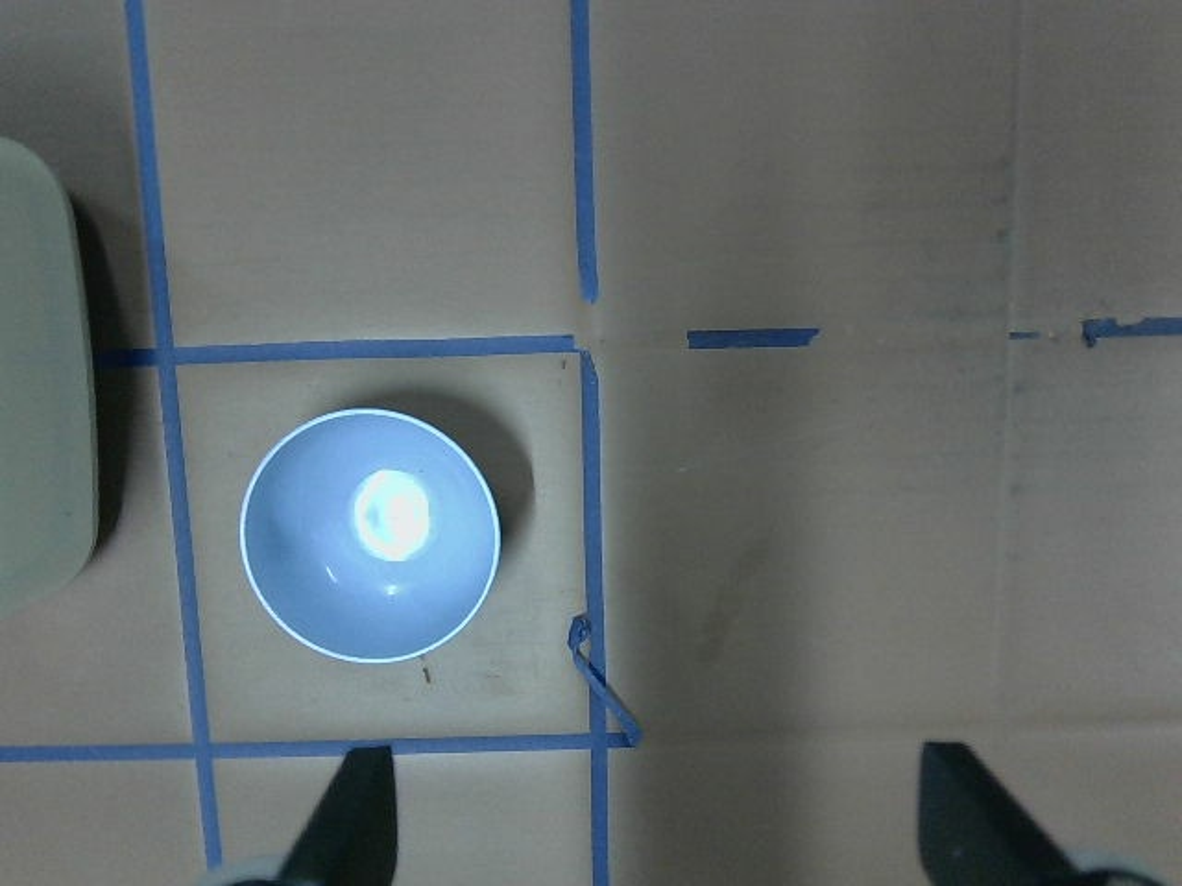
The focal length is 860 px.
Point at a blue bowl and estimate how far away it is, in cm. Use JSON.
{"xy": [366, 530], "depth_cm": 49.2}
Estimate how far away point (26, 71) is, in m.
0.46
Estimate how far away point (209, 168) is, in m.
0.47
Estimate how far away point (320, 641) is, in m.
0.45
